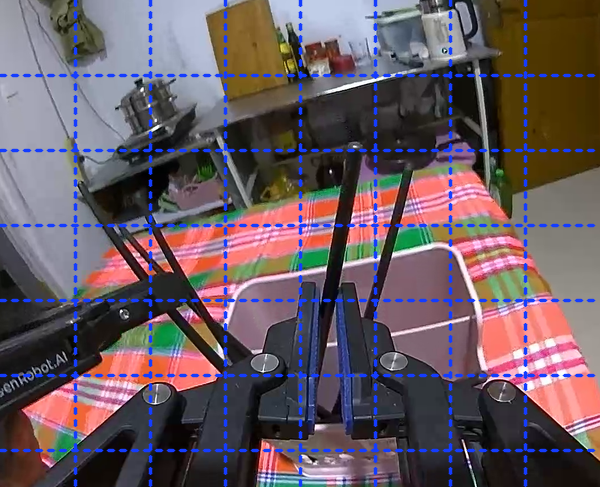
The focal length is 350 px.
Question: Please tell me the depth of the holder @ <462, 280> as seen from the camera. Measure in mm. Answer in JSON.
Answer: {"answer_mm": 181}

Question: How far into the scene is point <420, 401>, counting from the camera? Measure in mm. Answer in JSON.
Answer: {"answer_mm": 66}

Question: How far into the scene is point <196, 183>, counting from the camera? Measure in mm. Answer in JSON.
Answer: {"answer_mm": 1324}

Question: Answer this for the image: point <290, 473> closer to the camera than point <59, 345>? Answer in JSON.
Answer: {"answer": false}

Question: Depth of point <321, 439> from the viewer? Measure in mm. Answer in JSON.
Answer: {"answer_mm": 180}

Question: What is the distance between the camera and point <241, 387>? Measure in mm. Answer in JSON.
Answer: {"answer_mm": 73}

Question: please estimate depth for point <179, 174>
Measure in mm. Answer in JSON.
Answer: {"answer_mm": 1366}

